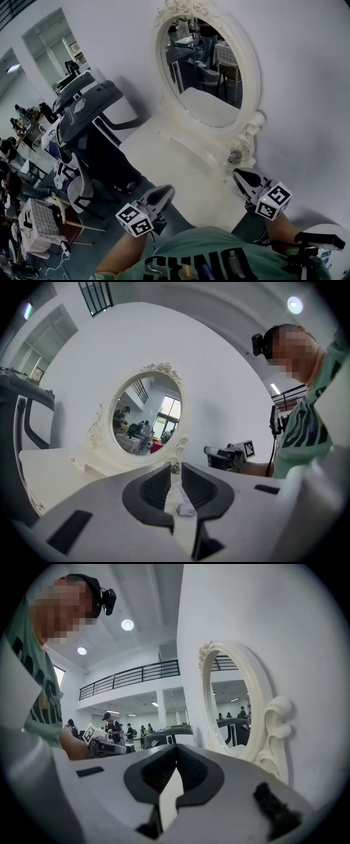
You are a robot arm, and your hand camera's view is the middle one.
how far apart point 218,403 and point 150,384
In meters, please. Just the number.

0.530

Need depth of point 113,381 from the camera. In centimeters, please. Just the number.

51.1

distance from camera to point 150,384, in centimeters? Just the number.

54.9

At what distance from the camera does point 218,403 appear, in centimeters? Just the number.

60.9

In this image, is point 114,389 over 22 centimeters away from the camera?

yes

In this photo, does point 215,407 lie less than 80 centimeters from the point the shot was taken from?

yes

